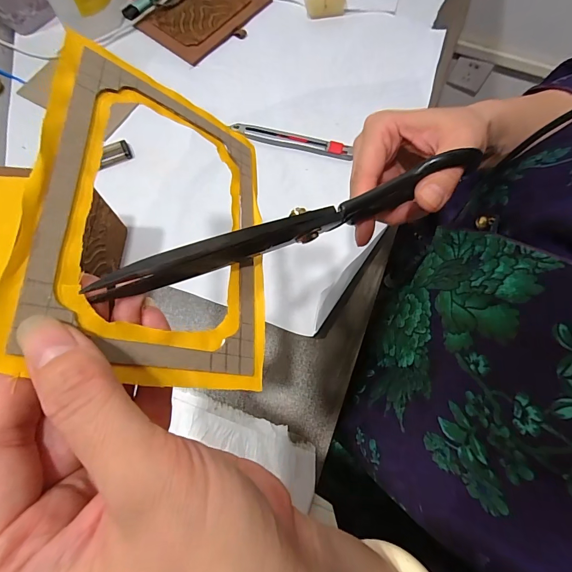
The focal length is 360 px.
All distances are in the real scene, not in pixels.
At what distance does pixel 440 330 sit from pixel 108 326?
0.701 ft

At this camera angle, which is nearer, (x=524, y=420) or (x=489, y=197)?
(x=524, y=420)

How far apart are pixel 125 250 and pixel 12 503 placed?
0.296m

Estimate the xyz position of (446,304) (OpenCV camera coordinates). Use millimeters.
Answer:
(110, 12, 254)

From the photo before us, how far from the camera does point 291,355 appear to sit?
34.5cm

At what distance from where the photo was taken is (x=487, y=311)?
222 mm

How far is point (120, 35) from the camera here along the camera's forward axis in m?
0.453

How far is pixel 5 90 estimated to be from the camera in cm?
42.8

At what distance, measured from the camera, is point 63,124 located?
5.53 inches

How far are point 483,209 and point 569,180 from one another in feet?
0.163

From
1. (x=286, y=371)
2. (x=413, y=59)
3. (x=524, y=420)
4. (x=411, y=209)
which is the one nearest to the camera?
(x=524, y=420)

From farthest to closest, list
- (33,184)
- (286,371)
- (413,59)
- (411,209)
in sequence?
(413,59) → (286,371) → (411,209) → (33,184)

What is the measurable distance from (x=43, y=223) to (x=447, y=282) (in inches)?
9.41

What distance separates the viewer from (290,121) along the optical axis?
0.418 m

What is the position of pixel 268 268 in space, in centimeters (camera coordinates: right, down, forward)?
(-1.8, -1.7, 36.5)

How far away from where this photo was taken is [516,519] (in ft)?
0.569

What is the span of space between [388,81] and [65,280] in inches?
18.02

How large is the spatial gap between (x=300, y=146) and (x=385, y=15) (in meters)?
0.243

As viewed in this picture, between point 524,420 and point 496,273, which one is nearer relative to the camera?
point 524,420

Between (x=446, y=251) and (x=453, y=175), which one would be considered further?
(x=446, y=251)

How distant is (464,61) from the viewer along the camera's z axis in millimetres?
950

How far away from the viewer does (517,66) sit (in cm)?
93.6

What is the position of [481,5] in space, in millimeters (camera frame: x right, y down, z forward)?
(443, -638, 820)
